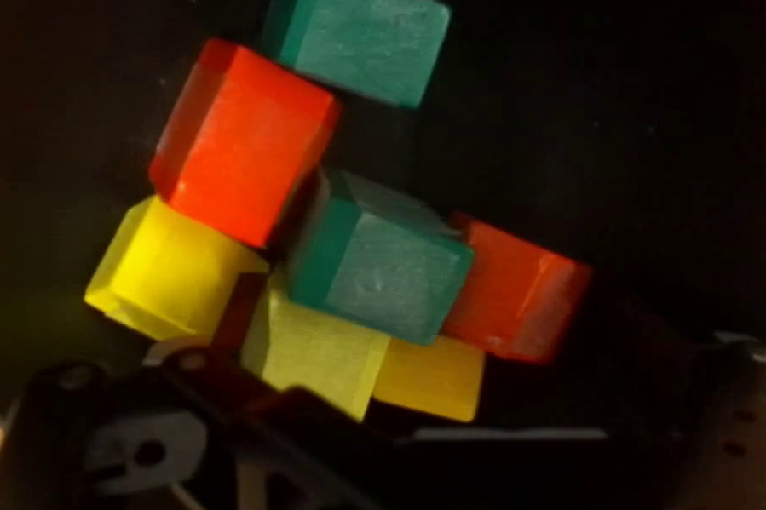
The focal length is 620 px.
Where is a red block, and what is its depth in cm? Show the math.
Position in the image: (248, 141)
Edges: (199, 222), (281, 67)
Size in pixels = √((281 - 199)² + (222 - 67)²) = 175 px
True size ≈ 4.0 cm
Distance = focal length × true size / size in pixels = 620 × 4.0 / 175 = 14.2 cm
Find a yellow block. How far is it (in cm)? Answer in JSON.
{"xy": [175, 270], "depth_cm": 15.4}
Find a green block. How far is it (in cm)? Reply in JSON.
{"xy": [367, 31], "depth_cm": 13.8}
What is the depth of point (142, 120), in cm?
16.3
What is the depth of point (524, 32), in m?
0.166
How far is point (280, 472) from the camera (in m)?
0.088
